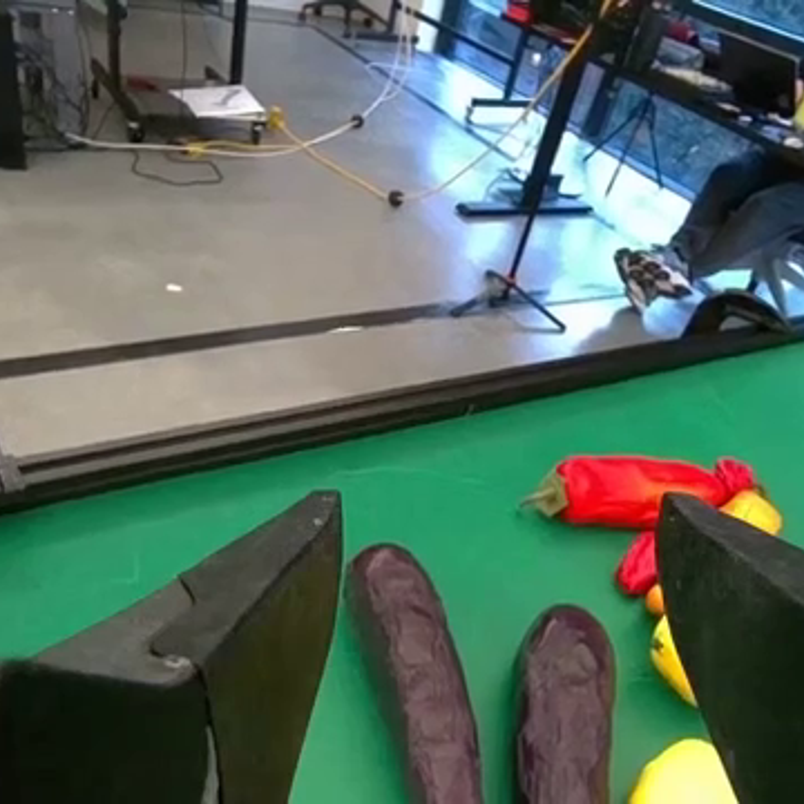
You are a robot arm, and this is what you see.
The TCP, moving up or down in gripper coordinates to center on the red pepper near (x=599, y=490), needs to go 12.2 centimeters down.
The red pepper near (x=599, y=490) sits 39.6 centimeters from the camera.
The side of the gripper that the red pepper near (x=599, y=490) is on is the right.
